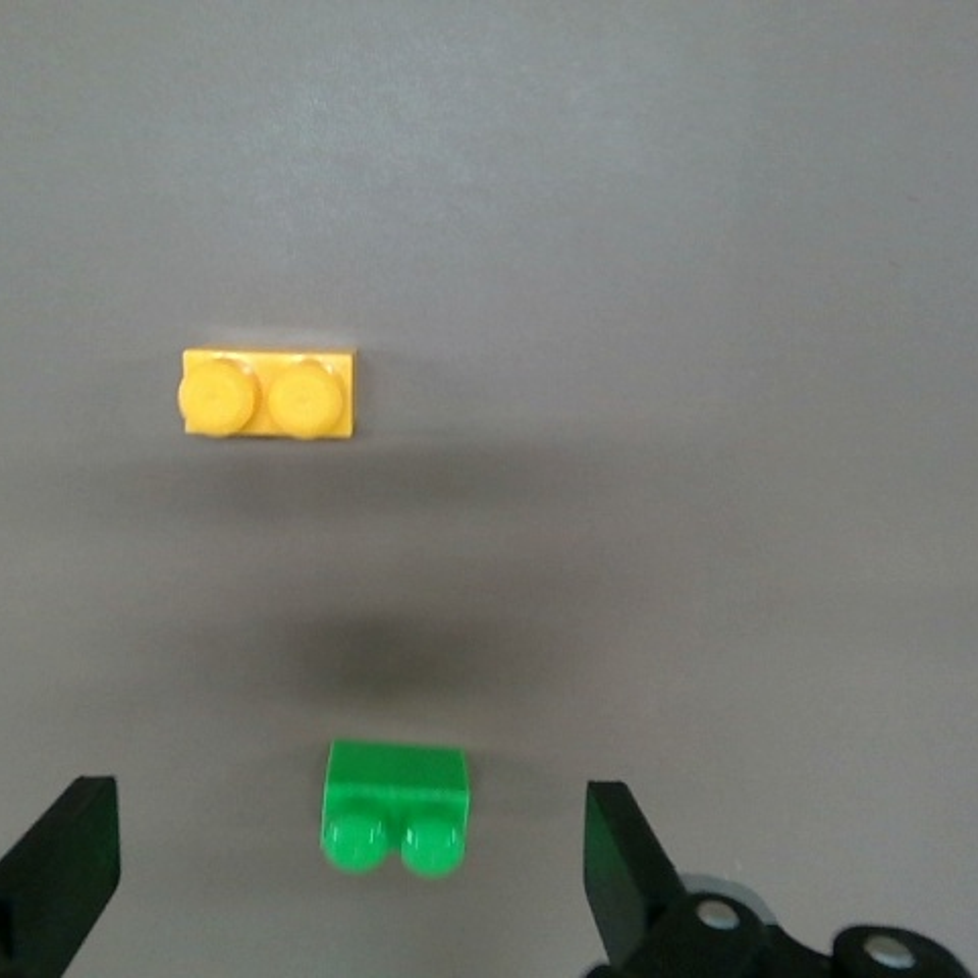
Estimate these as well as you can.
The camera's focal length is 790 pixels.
Q: How far are the fingers' ends from the yellow block in cm?
A: 16.5
Q: State the lateral offset of the green brick with respect to the gripper tips. Use cm.
A: right: 0.5
Q: How far must the jaws travel forward to reach the level of the green brick in cm?
A: 16.3
Q: How far up or down in the gripper frame must the TCP shift to be aligned with the green brick in cm?
A: down: 8.4
